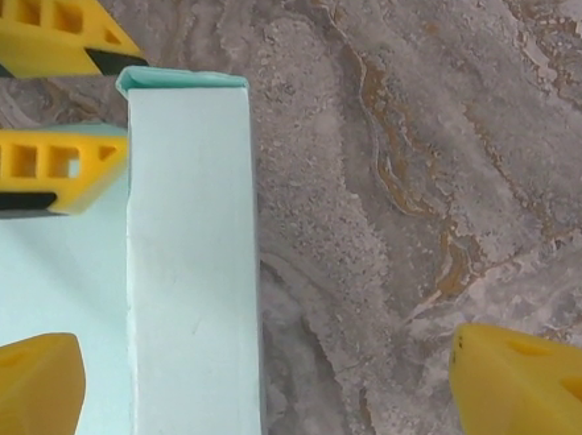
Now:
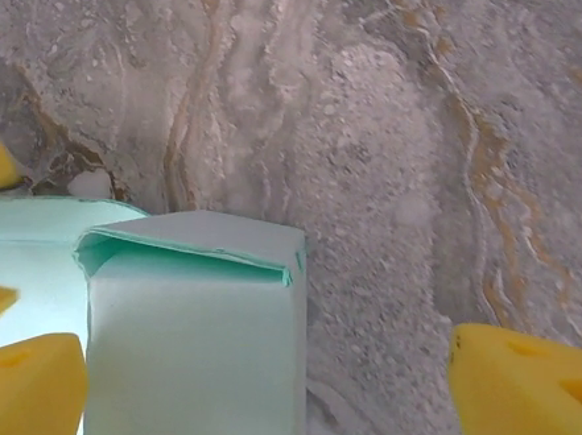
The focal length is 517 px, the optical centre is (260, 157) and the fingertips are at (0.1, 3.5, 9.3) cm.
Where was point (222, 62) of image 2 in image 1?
[186, 36]
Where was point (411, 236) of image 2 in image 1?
[326, 141]
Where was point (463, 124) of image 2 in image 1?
[356, 64]
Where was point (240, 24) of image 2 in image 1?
[198, 10]
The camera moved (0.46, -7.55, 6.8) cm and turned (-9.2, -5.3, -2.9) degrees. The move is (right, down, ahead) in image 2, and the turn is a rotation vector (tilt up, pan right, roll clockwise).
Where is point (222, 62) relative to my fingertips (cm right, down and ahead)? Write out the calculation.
In image 1: (186, 36)
Lens distortion: small
Corrected for the turn = (186, 36) rotated by (9.2, 5.3, 2.9) degrees = (240, -57)
Parallax in y = -57 - 62 = -119 px
Pixels from centre = -57 - 157 = -214 px
Depth = (focal length * move down - pixels from centre * move ahead) / parallax = (517 * (-7.55) - (-214) * 6.8) / (-119) = (-3903.35 - (-1455.2)) / (-119) = -2448.15 / (-119) = 20.6 cm
Right of the camera = (x - centre x) * depth / focal length = (222 - 260) * 20.6 / 517 = -1.5 cm
Down from the camera = (y - centre y) * depth / focal length = (62 - 157) * 20.6 / 517 = -3.8 cm
From the fingertips = (right, down, depth) - fingertips = (-1.5, -3.8, 20.6) - (0.1, 3.5, 9.3) = (-1.6, -7.3, 11.3) cm
Between the fingers? no
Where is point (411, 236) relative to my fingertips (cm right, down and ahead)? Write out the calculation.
In image 1: (326, 141)
Lens distortion: small
Corrected for the turn = (326, 141) rotated by (9.2, 5.3, 2.9) degrees = (380, 61)
Parallax in y = 61 - 236 = -175 px
Pixels from centre = 61 - 157 = -96 px
Depth = (focal length * move down - pixels from centre * move ahead) / parallax = (517 * (-7.55) - (-96) * 6.8) / (-175) = (-3903.35 - (-652.8)) / (-175) = -3250.55 / (-175) = 18.6 cm
Right of the camera = (x - centre x) * depth / focal length = (411 - 260) * 18.6 / 517 = 5.4 cm
Down from the camera = (y - centre y) * depth / focal length = (236 - 157) * 18.6 / 517 = 2.8 cm
From the fingertips = (right, down, depth) - fingertips = (5.4, 2.8, 18.6) - (0.1, 3.5, 9.3) = (5.3, -0.7, 9.3) cm
Between the fingers? no
